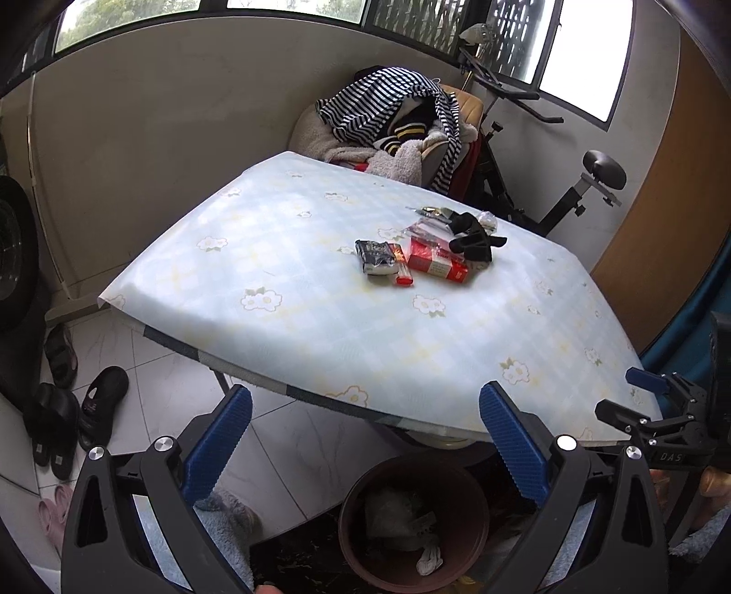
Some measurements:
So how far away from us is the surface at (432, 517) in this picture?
approx. 459 millimeters
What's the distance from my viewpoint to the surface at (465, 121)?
approx. 878 millimeters
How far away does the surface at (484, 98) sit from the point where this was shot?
approx. 1031 millimeters
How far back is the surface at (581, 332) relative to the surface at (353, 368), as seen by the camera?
approx. 116 millimeters
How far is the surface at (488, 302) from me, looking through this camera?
approx. 376 millimeters
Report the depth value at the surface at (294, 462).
approx. 600 millimeters
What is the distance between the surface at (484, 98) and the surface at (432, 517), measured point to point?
approx. 1655 millimeters
